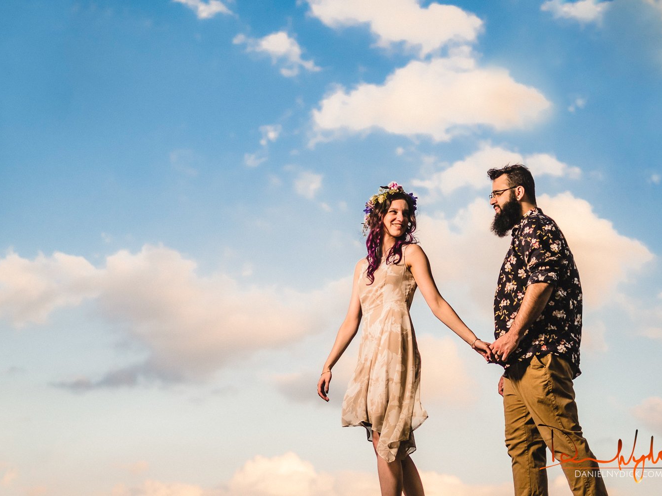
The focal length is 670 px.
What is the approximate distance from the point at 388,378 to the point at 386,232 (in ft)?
3.88

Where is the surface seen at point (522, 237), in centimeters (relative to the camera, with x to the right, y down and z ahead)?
(137, -7, 482)

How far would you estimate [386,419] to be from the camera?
5.00 meters

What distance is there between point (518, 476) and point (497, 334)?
39.8 inches

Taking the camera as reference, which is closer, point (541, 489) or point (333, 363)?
point (541, 489)

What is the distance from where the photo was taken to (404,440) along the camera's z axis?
4.94 meters

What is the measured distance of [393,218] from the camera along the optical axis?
546 cm

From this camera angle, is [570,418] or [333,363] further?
[333,363]

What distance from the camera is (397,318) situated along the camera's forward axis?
203 inches

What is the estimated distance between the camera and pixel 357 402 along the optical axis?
5.15 meters

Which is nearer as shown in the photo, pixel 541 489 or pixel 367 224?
pixel 541 489

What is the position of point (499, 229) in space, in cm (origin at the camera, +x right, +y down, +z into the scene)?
(130, -14, 515)

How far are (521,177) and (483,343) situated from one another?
133 cm

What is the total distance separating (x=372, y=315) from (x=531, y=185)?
1.58 metres

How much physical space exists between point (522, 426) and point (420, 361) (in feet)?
2.89

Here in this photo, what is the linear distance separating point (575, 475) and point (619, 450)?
0.67m

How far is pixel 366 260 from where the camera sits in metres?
5.44

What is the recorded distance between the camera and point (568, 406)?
4.48 m

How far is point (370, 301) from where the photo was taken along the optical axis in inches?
209

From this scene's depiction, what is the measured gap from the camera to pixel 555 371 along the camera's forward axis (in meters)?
4.52

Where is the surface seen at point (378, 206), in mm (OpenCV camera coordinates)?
(401, -352, 5629)
